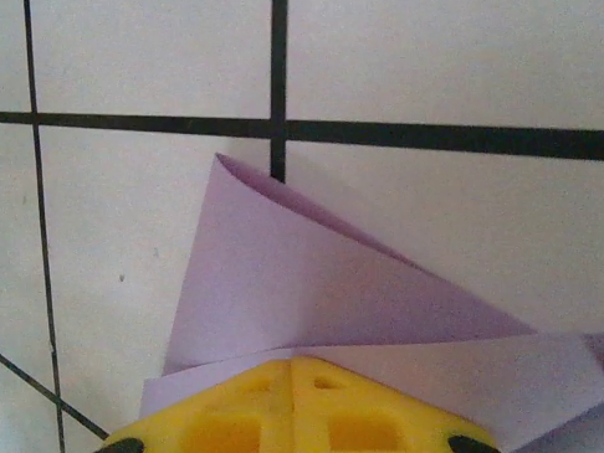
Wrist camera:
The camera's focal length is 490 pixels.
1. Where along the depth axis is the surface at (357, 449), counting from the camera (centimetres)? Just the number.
7.4
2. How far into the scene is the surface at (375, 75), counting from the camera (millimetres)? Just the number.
80
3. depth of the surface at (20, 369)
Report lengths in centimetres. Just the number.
19.0
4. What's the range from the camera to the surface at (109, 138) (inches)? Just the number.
5.0
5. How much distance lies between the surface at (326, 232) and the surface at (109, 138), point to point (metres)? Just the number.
0.071
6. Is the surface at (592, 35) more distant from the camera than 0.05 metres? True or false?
true
